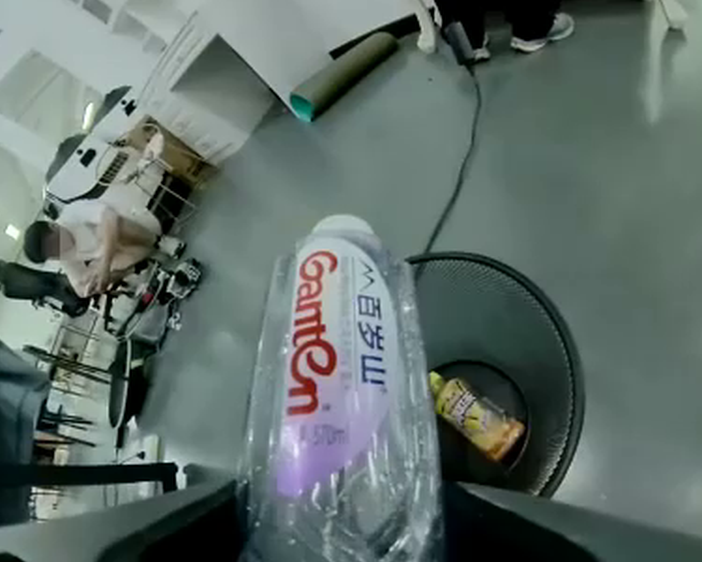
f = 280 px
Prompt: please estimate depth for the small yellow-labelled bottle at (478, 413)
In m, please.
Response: Approximately 0.316 m.

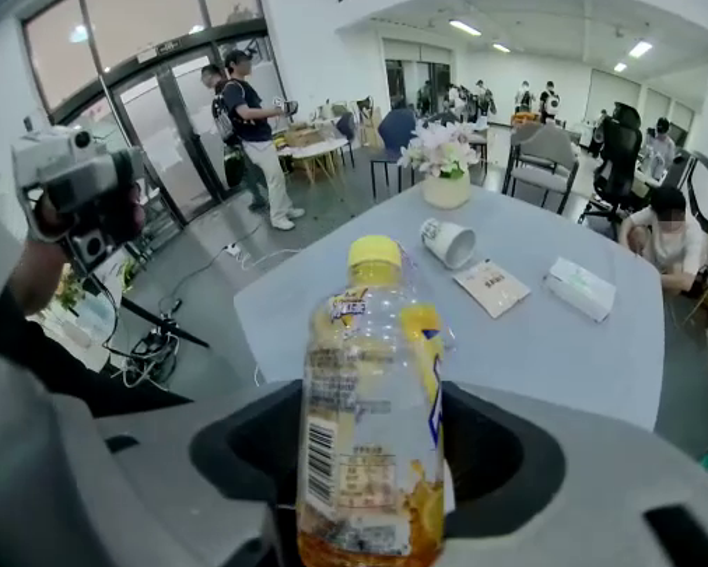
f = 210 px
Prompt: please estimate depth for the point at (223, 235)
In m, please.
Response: Approximately 2.471 m.

